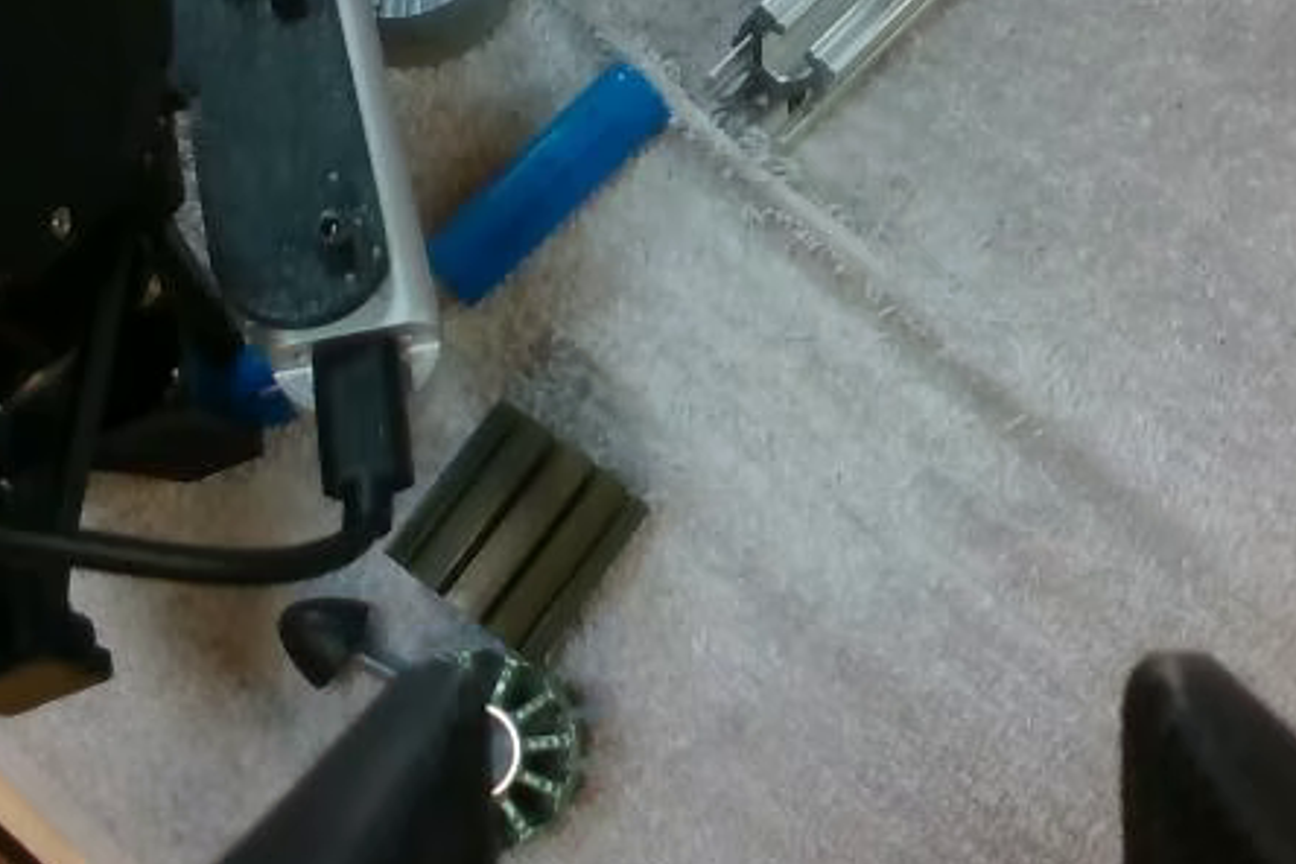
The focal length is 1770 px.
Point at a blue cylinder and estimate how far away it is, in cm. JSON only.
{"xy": [617, 118], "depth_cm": 39.9}
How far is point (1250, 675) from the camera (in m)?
0.388
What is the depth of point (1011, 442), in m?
0.398
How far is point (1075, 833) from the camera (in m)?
0.378
